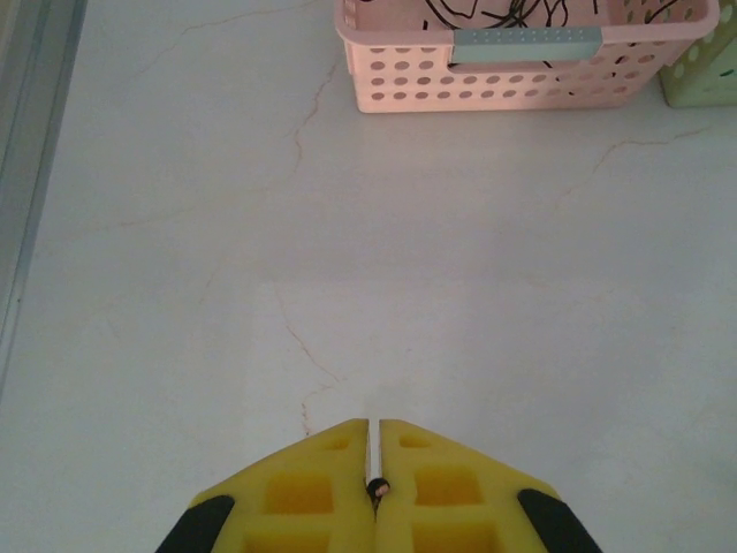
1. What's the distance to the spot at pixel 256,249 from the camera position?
303 mm.
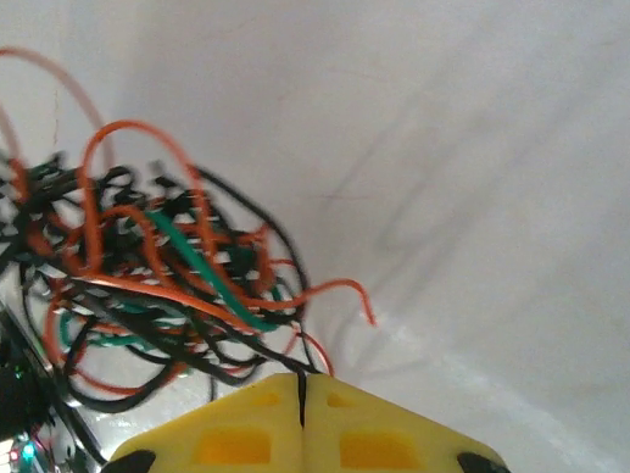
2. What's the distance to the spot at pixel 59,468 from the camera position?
398 mm.
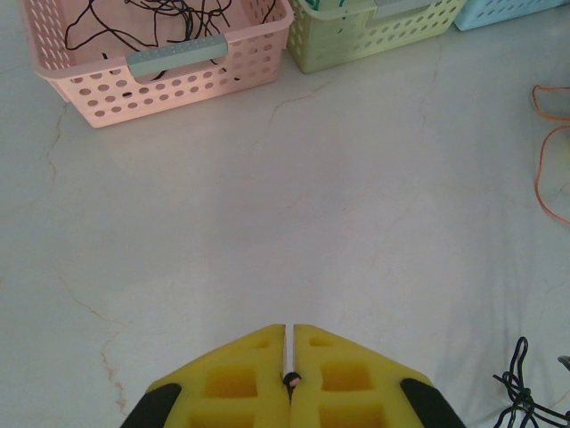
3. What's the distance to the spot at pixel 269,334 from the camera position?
85 mm.
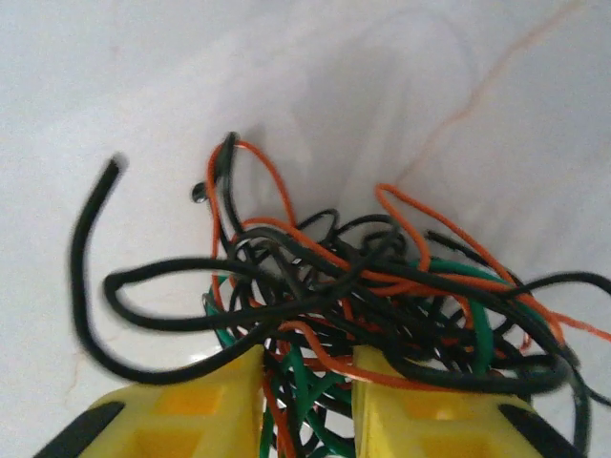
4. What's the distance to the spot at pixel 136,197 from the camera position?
123 mm.
